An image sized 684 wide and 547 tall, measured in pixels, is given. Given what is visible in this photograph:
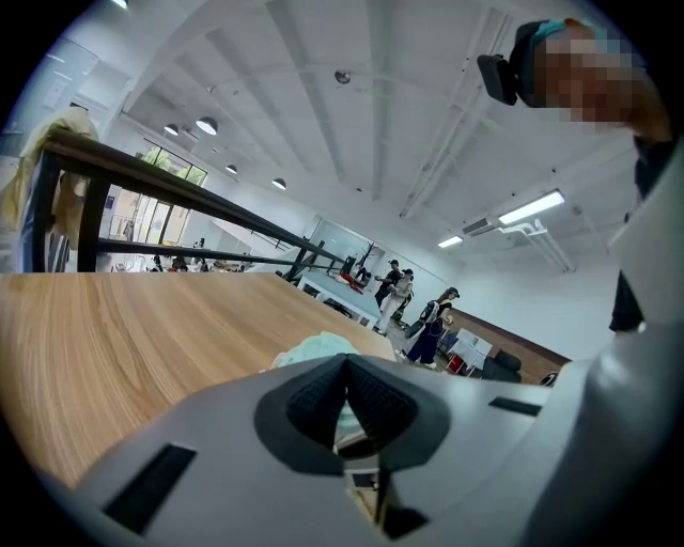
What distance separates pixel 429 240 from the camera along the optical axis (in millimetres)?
5085

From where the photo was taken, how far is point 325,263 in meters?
5.506

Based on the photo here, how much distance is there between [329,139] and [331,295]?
13.389 ft

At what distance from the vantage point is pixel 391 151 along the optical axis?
110.97 inches

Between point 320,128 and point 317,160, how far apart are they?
161.6 centimetres

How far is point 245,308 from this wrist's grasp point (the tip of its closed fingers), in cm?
44.3

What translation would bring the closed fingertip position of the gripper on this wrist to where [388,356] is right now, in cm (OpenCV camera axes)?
(19.3, 30.3, 53.1)

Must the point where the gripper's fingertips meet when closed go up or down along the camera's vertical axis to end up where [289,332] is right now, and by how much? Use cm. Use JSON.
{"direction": "down", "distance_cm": 12.1}

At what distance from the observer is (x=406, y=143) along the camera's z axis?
2398 millimetres

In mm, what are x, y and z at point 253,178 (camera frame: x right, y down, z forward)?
(-3466, -3757, 5328)

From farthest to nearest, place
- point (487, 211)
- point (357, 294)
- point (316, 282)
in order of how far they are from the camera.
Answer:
point (487, 211)
point (357, 294)
point (316, 282)

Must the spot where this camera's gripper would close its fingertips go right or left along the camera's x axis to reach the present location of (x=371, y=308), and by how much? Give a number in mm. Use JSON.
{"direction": "right", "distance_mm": 273}

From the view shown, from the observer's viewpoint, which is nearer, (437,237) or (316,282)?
(316,282)

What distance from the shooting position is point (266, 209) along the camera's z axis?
5.496 m

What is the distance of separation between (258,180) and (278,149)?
1.666 metres

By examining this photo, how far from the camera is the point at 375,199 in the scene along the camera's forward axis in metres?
5.162

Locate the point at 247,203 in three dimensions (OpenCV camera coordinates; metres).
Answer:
(-3.697, -2.773, 5.475)

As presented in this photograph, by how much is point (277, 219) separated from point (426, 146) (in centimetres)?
510.2

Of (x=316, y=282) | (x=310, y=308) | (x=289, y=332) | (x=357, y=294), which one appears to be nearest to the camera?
(x=289, y=332)

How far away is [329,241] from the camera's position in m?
5.724

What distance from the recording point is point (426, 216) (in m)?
4.291

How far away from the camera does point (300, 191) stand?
210.60 inches

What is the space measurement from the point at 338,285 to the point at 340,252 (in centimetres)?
409.5

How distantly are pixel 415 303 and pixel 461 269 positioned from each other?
82.14 inches

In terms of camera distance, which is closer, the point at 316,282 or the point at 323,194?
the point at 316,282

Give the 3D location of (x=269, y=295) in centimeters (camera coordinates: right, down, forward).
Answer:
(-29.1, 8.6, 61.5)

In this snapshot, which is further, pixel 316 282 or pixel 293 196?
pixel 293 196
